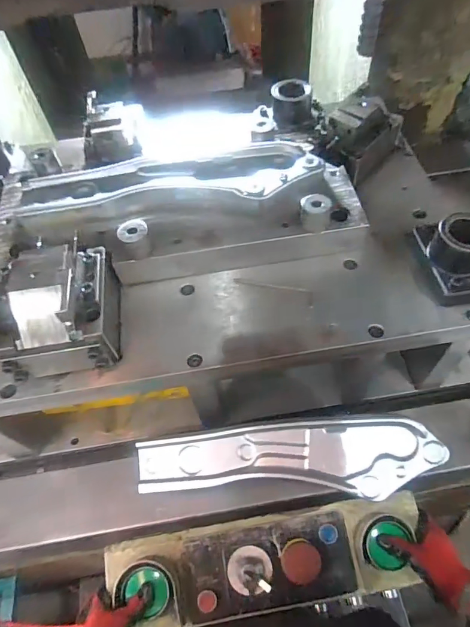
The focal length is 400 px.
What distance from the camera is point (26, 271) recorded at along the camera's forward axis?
492 millimetres

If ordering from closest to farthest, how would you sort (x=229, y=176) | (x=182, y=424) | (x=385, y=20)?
(x=229, y=176), (x=182, y=424), (x=385, y=20)

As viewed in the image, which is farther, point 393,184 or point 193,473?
point 393,184

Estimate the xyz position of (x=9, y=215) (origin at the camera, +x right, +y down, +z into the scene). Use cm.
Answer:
(-33.6, -14.2, 63.6)

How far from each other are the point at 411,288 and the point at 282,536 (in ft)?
1.40

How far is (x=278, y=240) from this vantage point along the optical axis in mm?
594

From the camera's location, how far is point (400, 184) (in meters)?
0.67

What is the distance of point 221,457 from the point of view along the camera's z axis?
570 millimetres

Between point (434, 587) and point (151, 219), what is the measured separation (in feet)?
2.06

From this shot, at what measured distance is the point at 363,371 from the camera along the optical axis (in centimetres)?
63.4

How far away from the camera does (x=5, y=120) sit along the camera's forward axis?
108.8 cm

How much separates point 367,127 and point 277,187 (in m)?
0.19

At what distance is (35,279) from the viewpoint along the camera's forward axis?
1.585 ft

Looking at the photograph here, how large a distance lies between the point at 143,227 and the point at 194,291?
11.1 cm

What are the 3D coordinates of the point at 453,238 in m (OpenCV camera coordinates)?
(0.280, -0.093, 0.515)

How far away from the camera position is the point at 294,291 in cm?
57.6

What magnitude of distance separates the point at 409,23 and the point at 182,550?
3.665 feet

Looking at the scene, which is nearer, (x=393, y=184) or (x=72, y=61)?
(x=393, y=184)

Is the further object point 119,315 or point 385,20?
point 385,20

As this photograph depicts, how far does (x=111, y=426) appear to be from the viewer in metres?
0.69

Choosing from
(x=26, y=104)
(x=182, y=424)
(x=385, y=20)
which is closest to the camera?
(x=182, y=424)

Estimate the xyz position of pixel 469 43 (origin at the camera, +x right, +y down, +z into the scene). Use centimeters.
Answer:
(52.7, -59.6, 94.8)

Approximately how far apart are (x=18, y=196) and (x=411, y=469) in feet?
2.33
